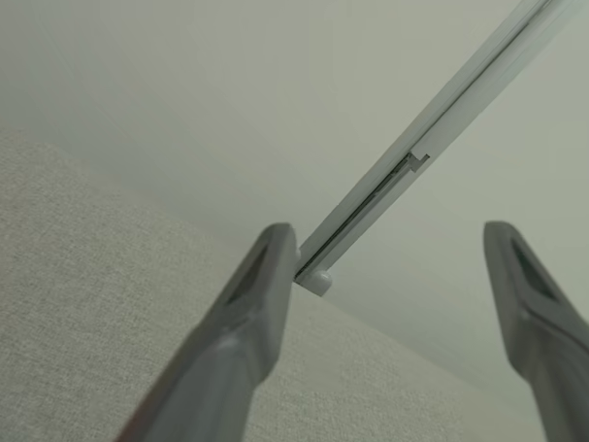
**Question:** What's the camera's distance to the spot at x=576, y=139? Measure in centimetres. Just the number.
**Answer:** 68

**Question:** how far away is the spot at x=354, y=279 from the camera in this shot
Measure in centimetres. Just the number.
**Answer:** 83

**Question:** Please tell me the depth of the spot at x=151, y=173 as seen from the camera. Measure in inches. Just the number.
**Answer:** 30

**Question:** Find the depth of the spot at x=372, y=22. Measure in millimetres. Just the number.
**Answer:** 633

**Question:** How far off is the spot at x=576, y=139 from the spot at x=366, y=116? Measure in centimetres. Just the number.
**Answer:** 34

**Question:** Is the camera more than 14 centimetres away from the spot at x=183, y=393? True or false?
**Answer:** False.

